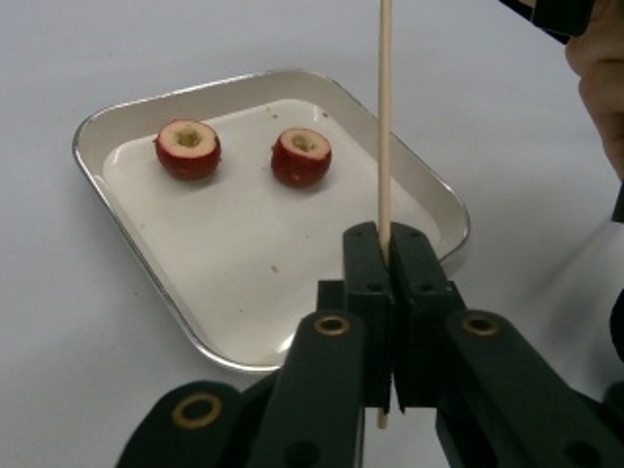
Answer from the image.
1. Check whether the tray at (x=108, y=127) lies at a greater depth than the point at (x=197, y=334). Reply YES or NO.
YES
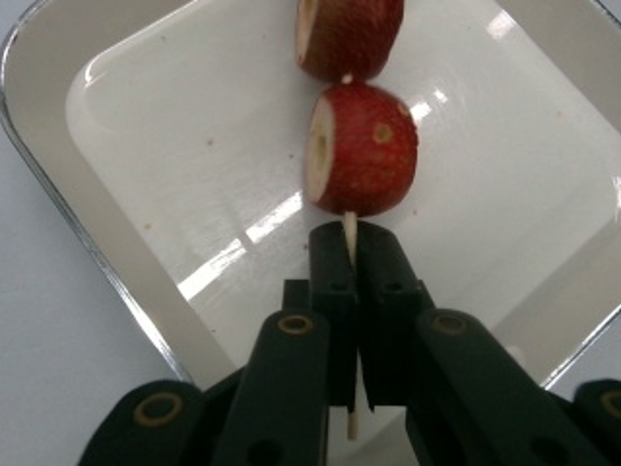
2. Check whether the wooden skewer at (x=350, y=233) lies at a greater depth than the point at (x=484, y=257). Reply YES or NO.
NO
